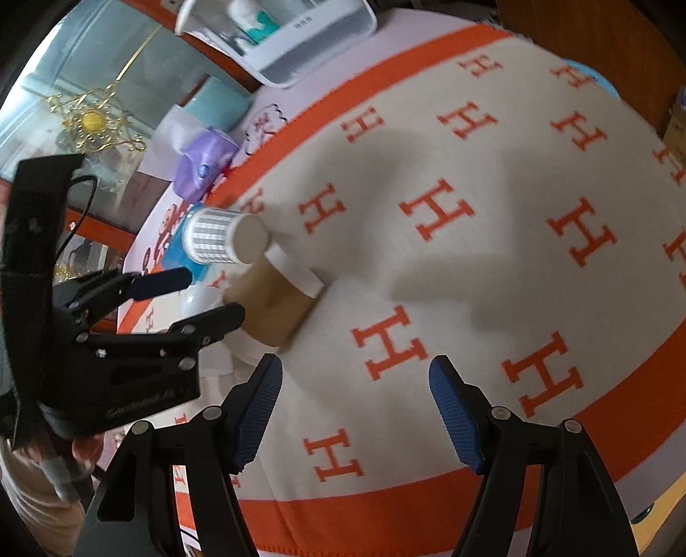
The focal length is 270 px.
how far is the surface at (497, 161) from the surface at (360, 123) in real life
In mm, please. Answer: ~168 mm
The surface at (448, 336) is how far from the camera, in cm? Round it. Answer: ~17 cm
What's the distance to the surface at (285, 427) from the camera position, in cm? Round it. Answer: ~22 cm
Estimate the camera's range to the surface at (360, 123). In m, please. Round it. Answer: ~0.28 m
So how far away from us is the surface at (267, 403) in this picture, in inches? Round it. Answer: ~4 in
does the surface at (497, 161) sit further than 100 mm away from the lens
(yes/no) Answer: yes
